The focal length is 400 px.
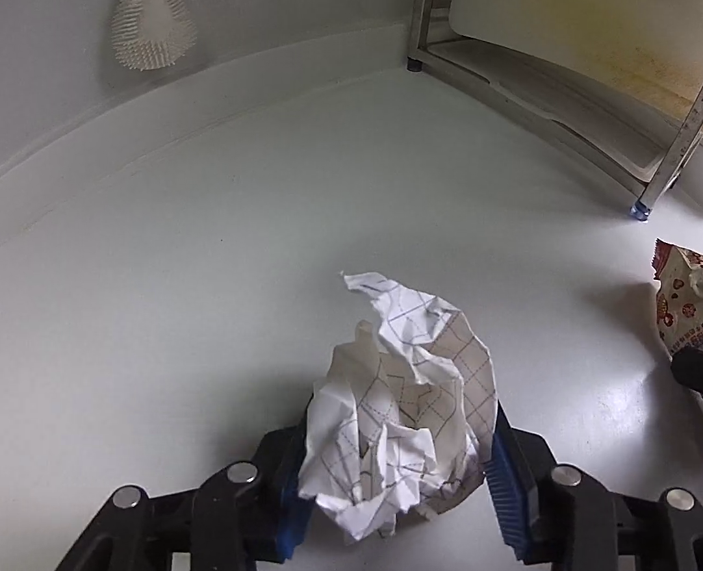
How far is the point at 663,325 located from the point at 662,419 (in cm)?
4.5

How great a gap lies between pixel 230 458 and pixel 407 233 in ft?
0.388

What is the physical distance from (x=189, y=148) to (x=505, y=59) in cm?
22.4

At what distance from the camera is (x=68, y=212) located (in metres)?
0.190

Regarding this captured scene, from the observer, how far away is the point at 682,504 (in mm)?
50

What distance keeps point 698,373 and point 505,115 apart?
20.9 cm

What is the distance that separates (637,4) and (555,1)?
0.175 ft

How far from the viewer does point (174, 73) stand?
0.193 m

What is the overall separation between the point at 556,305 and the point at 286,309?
11.2 cm

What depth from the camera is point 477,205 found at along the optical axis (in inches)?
7.45

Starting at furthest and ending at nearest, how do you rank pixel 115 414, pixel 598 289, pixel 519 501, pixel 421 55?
pixel 421 55 → pixel 598 289 → pixel 115 414 → pixel 519 501

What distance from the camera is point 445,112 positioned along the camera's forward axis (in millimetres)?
247

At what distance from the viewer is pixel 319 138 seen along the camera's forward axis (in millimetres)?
223

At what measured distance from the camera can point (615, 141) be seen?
0.636 ft

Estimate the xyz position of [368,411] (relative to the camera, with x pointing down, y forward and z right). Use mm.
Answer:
(29, 89, 3)

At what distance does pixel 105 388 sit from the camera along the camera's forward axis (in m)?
0.130

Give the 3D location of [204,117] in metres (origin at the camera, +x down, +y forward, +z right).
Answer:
(-0.103, 0.221, -0.094)

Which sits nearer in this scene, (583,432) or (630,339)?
(583,432)

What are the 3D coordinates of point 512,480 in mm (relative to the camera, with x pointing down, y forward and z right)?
(42, 73, 33)

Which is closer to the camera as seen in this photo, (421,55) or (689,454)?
(689,454)

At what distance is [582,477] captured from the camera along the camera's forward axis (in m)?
0.066

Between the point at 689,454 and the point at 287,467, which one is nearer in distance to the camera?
the point at 287,467

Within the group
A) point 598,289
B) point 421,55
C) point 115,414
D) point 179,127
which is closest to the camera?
point 115,414
